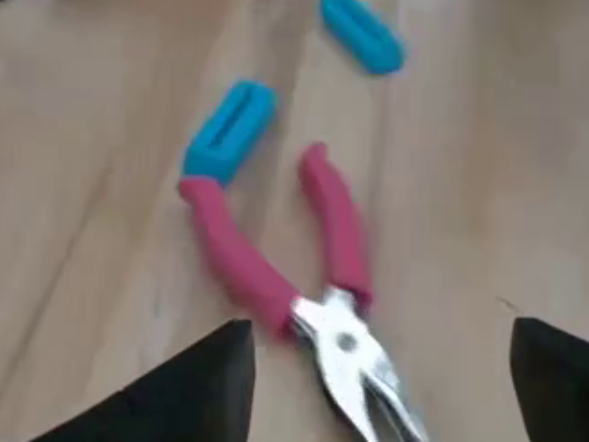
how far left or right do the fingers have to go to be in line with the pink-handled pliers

Close to 1.0 cm to the left.

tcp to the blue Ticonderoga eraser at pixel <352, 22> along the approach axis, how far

About 23.9 cm along the axis.

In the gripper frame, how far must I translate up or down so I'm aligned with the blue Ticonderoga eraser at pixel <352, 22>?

Jog 5.6 cm up.

